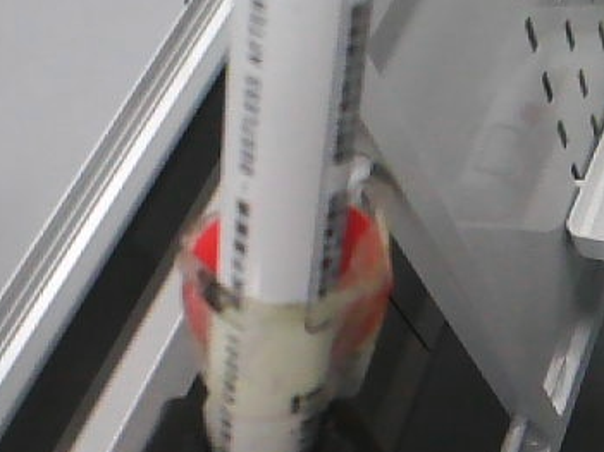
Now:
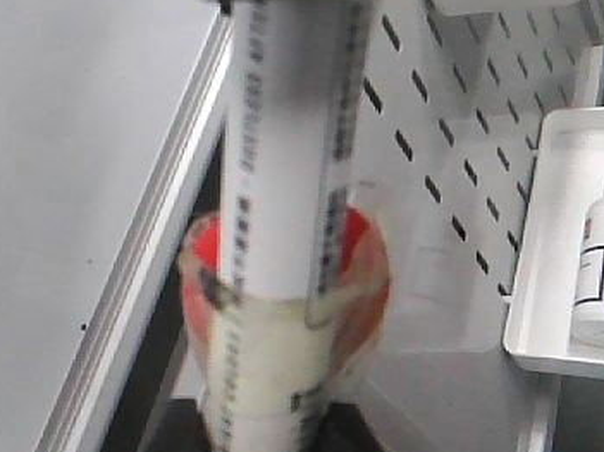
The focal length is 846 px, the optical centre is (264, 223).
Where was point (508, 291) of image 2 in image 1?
[581, 175]
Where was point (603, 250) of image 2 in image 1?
out of view
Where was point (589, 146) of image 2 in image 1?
out of view
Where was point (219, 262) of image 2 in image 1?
moved
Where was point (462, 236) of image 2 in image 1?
[548, 97]
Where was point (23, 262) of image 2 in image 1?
out of view
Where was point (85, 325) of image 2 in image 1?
[190, 4]
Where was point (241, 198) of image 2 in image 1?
moved
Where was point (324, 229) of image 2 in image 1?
moved
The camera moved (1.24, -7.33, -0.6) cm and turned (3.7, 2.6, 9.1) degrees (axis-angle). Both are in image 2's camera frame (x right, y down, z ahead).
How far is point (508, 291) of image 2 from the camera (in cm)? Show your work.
Same point in image 1: (581, 175)
Lens distortion: small
With the camera's turn undone = (581, 175) rotated by (-3.7, -2.6, -9.1) degrees = (530, 184)
Shift in y = 184 - 291 = -107 px
Pixels from centre = 184 - 223 = -39 px
Depth = (focal length * move down - pixels from centre * move ahead) / shift = (846 * (-7.33) - (-39) * (-0.6)) / (-107) = (-6201.18 - 23.4) / (-107) = -6224.58 / (-107) = 58.2 cm
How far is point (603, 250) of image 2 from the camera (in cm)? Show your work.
Same point in image 1: out of view, so can't triangulate
Estimated depth ~ 55.2 cm
